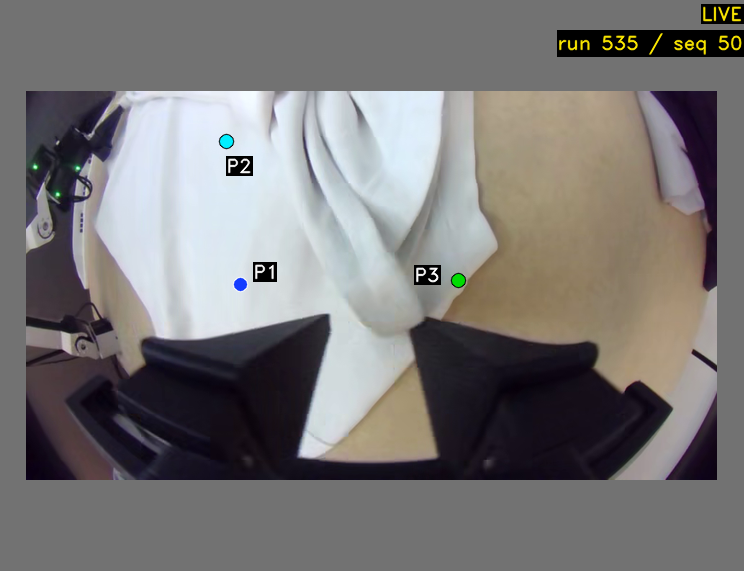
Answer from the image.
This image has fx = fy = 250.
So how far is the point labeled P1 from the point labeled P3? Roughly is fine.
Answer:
15 centimetres.
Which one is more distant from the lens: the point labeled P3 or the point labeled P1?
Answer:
The point labeled P1.
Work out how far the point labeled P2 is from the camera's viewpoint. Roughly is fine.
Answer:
15 centimetres.
